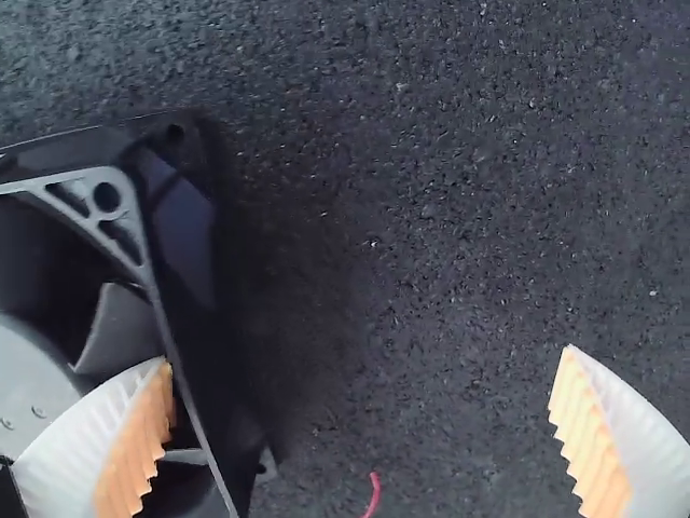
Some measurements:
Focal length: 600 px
<question>Which one is more in the foreground, the point at (370, 423) or the point at (447, 44)?</question>
<answer>the point at (447, 44)</answer>
<question>How far off is the point at (56, 276) from the point at (39, 296) in millimeters?</question>
<answer>5 mm</answer>
<question>What's the range from the camera to the point at (56, 276) in millimeters?</question>
<answer>91 mm</answer>
<question>depth of the point at (350, 66)
Use millimeters.</question>
<answer>96 mm</answer>
